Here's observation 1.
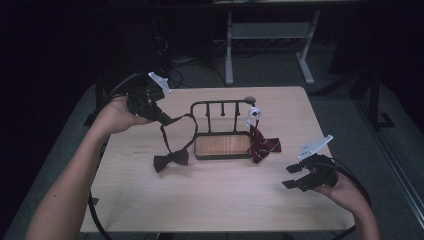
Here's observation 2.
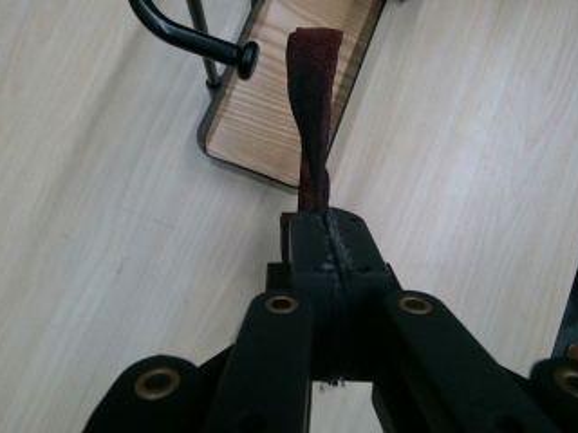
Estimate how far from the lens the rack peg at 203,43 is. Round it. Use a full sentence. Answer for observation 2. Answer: As far as I can tell, the rack peg at 203,43 is 13 cm from the camera.
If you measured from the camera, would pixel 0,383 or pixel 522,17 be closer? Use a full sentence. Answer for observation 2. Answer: Measured from the camera, the closer of pixel 0,383 and pixel 522,17 is pixel 0,383.
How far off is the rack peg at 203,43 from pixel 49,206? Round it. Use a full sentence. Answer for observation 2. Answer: Between pixel 49,206 and the rack peg at 203,43, the distance is 25 cm.
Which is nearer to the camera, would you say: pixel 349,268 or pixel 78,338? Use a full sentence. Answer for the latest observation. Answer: Between pixel 349,268 and pixel 78,338, the one that comes first in depth is pixel 349,268.
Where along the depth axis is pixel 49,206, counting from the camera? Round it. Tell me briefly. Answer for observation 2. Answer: The photo places pixel 49,206 at a depth of 31 cm.
